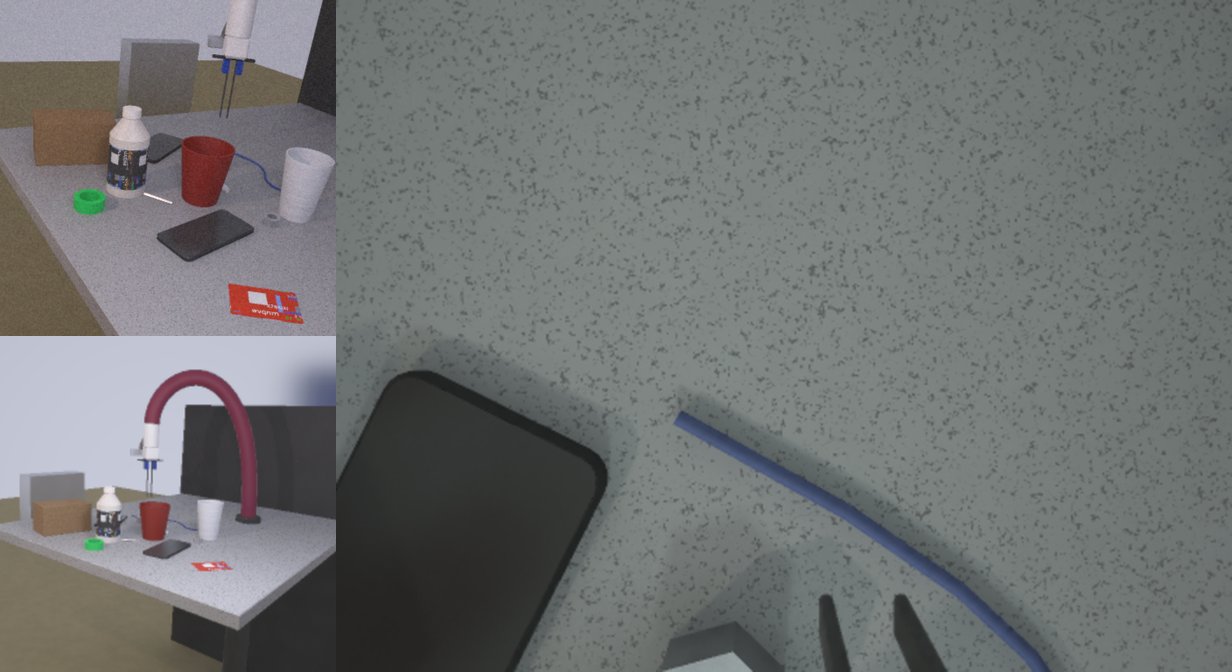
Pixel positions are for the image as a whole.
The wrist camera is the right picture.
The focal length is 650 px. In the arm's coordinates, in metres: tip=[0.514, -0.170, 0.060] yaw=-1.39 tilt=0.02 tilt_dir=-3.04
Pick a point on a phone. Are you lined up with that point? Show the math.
Phone: pixel (454, 529)
Spot straight below the gripper: (829, 511)
Offset right in the picture ≈ -0.116 m
Offset up in the picture ≈ -0.002 m
Picture right, in the arm's axes = (cos(yaw), sin(yaw)) = (cos(-1.39), sin(-1.39)) = (0.180, -0.984)
Picture up, in the arm's axes = (-sin(yaw), cos(yaw)) = (0.984, 0.180)
Move = offset right × picture right + offset up × picture up = -0.116 × (0.180, -0.984) + (-0.002) × (0.984, 0.180) = (-0.023, 0.114) m
New position = tip + move = (0.514, -0.170) + (-0.023, 0.114) = (0.491, -0.056) m
Distance to move = √((-0.023)² + 0.114²) = 0.116 m
Lined up (within 0.02 m)? 0.116 ≥ 0.02, so no
